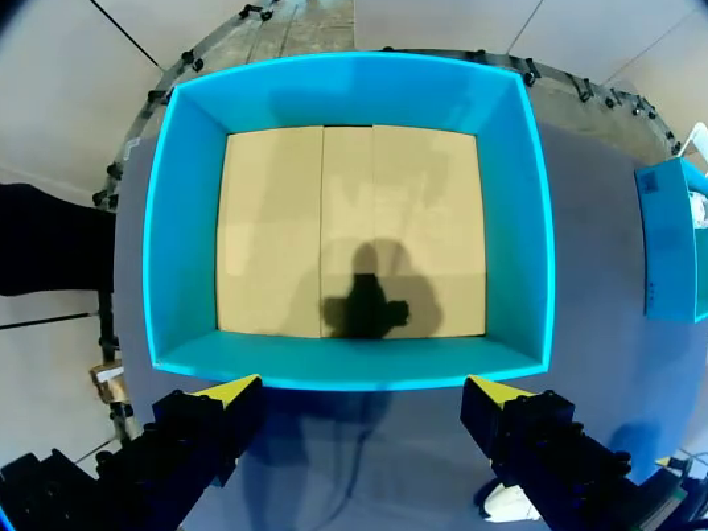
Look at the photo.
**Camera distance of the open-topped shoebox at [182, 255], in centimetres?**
27.0 centimetres.

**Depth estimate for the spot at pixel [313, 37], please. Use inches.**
46.7 inches.

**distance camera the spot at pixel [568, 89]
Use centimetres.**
110.8 centimetres.

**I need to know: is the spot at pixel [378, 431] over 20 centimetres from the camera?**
Yes.

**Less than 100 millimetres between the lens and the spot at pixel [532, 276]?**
No.

